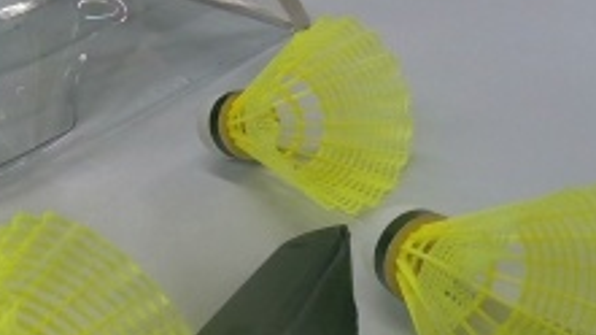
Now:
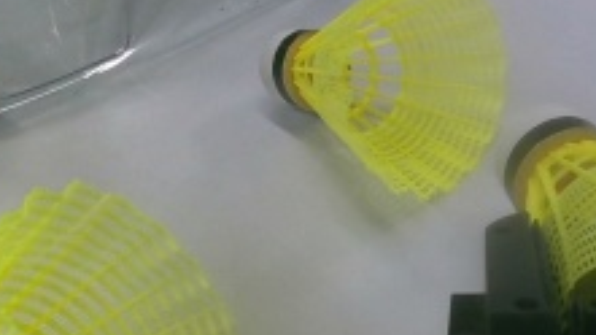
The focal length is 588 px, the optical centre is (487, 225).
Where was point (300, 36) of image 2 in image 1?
[230, 96]
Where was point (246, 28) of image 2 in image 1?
[182, 103]
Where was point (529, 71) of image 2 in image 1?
[436, 107]
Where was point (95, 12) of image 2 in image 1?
[37, 105]
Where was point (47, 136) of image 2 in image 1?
[1, 212]
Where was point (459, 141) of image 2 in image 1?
[380, 166]
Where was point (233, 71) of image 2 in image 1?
[173, 139]
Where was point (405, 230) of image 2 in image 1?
hidden
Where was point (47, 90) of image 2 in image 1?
out of view
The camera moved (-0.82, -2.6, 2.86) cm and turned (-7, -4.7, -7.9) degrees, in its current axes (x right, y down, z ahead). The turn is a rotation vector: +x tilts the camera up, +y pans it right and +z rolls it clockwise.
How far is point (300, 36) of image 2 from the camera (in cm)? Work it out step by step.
Match in image 1: (230, 96)
Lens distortion: small
Corrected for the turn = (230, 96) rotated by (7, 4.7, 7.9) degrees = (302, -8)
Disparity in y = -8 − 36 = -44 px
Pixels from centre = -8 − 225 = -233 px
Depth = (focal length × move down − pixels from centre × move ahead) / disparity = (588 × (-2.6) − (-233) × 2.86) / (-44) = (-1528.8 − (-666.38)) / (-44) = -862.42 / (-44) = 19.6 cm
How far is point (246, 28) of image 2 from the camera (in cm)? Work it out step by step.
Match in image 1: (182, 103)
Lens distortion: small
Corrected for the turn = (182, 103) rotated by (7, 4.7, 7.9) degrees = (255, -6)
Disparity in y = -6 − 28 = -34 px
Pixels from centre = -6 − 225 = -231 px
Depth = (focal length × move down − pixels from centre × move ahead) / disparity = (588 × (-2.6) − (-231) × 2.86) / (-34) = (-1528.8 − (-660.66)) / (-34) = -868.14 / (-34) = 25.5 cm
